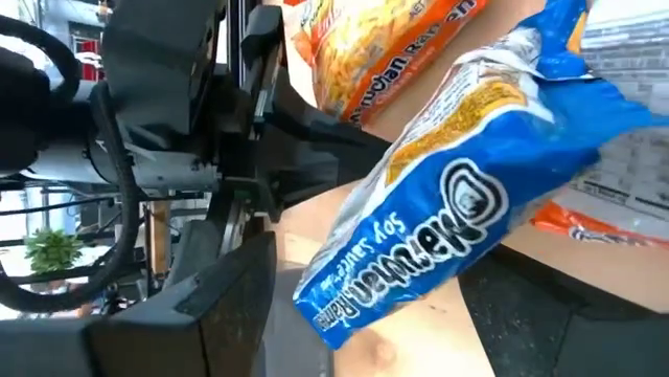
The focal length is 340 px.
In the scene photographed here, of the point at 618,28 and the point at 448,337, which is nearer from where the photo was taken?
the point at 618,28

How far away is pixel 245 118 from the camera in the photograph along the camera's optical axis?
6.87 inches

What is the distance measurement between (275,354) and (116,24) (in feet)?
0.856

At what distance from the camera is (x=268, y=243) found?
0.093 meters

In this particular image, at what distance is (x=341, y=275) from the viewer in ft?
0.313

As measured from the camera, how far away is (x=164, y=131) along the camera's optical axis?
5.96 inches

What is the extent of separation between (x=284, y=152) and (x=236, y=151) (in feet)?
0.078

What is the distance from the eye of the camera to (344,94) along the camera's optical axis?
7.64 inches

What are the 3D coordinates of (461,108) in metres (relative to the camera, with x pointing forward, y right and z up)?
(0.071, 0.027, 0.017)

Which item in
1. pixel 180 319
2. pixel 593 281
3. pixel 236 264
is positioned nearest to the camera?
pixel 180 319

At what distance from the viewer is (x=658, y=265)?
0.361 feet

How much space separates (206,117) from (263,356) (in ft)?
0.685

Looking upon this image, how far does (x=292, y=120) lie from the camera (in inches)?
7.26

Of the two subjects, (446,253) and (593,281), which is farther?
(593,281)

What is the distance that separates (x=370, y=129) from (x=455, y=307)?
0.122m

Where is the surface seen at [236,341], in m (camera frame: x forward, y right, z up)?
(0.070, -0.020, -0.031)

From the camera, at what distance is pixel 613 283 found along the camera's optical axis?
0.120 meters
